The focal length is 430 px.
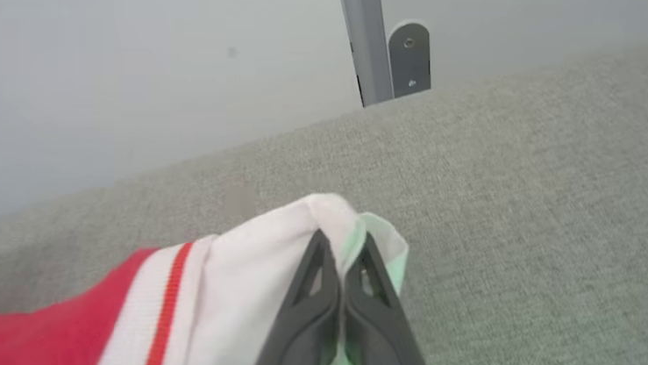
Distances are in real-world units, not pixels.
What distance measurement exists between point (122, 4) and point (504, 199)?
0.306 m

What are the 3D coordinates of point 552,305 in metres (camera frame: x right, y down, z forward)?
(0.089, 0.048, 0.167)

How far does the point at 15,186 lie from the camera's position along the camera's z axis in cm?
41.6

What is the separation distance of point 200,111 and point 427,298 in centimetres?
30.7

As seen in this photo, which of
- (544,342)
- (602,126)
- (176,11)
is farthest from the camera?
(176,11)

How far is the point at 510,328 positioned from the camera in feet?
0.539

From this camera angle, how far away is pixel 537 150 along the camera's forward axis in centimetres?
22.3

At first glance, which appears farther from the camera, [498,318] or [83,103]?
[83,103]

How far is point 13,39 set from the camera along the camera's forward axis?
1.062 ft

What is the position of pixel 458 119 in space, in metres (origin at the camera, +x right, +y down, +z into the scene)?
(0.078, -0.037, 0.249)

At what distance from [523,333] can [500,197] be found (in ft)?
0.220

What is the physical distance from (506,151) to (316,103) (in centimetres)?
24.9

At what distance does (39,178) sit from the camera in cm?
41.7

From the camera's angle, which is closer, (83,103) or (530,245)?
(530,245)

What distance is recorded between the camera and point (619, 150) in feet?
0.703

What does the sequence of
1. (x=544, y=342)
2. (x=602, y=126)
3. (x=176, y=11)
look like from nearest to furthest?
(x=544, y=342)
(x=602, y=126)
(x=176, y=11)

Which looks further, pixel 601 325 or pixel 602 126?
pixel 602 126

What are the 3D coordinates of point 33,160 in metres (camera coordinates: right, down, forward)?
(-0.266, -0.021, 0.401)

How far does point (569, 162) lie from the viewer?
21.4cm

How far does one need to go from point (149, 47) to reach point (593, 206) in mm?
336

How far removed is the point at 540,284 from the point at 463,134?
0.313ft

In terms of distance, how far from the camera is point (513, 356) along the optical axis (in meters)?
0.157

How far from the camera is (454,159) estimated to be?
229 millimetres
